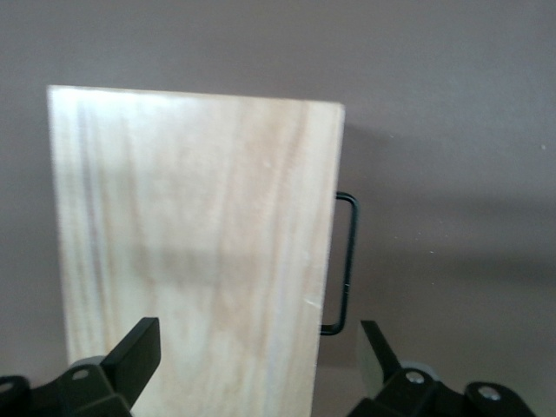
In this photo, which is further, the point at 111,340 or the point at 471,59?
the point at 471,59

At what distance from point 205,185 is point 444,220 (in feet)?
1.252

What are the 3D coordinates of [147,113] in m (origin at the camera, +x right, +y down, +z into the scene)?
(-0.116, -0.086, 0.291)

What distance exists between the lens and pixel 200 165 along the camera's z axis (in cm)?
29.8

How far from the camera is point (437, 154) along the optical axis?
1.614ft

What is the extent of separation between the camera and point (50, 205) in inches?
21.11

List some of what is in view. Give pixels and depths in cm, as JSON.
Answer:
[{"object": "handle", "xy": [348, 261], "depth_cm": 52.9}, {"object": "box", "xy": [191, 252], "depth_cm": 31.6}]

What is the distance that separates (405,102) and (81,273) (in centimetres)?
45.7

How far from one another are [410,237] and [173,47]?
1.475 feet

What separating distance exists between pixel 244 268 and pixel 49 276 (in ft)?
1.433

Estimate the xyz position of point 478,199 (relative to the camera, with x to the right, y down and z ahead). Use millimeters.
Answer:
(297, -19, 502)

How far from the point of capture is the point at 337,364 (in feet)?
1.867

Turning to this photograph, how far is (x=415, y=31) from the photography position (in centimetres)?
45.9

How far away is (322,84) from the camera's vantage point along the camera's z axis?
1.571 ft

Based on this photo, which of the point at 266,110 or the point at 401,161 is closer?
the point at 266,110

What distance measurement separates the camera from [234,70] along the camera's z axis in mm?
479

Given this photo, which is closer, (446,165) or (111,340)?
(111,340)

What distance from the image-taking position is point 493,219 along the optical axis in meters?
0.508
